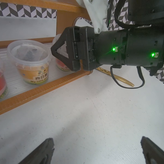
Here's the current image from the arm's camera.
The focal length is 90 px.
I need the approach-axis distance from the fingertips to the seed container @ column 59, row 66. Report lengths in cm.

20.2 cm

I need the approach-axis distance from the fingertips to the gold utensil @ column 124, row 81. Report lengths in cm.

27.7 cm

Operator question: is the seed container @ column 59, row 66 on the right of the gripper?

nope

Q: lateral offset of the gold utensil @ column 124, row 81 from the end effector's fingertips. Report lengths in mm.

128 mm to the right

